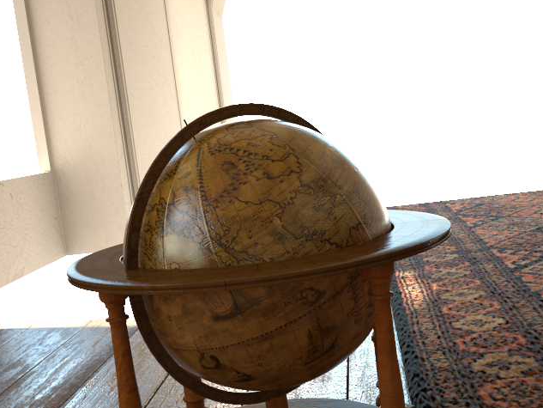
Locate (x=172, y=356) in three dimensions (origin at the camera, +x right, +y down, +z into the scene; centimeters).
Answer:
(-32, 49, 241)

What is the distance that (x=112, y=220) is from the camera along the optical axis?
9897mm

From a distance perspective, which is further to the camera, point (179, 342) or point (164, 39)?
point (164, 39)

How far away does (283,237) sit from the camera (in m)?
2.15

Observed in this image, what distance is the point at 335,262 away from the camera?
2.01m

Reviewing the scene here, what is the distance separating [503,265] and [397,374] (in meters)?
4.25

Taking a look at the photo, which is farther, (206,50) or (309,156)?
(206,50)

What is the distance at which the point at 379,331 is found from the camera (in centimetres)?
216

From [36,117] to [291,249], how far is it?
8.31 m

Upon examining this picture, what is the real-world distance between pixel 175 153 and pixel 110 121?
7.65m

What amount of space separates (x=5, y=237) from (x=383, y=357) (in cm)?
700

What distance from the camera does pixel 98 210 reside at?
990 centimetres

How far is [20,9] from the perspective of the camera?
31.6 feet

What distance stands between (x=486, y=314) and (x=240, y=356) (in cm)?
296

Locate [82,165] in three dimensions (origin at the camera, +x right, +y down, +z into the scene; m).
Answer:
(-2.47, -0.51, 9.85)

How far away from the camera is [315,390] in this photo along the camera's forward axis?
153 inches

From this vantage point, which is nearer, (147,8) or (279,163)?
(279,163)

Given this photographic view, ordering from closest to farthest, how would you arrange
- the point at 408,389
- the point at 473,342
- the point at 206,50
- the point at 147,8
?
1. the point at 408,389
2. the point at 473,342
3. the point at 147,8
4. the point at 206,50

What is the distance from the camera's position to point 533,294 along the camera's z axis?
517 cm

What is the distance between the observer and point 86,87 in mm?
9732

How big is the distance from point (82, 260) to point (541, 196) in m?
8.43

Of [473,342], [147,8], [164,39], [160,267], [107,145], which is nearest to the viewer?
[160,267]

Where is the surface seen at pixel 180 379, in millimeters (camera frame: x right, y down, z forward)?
(-288, 554, 2385)
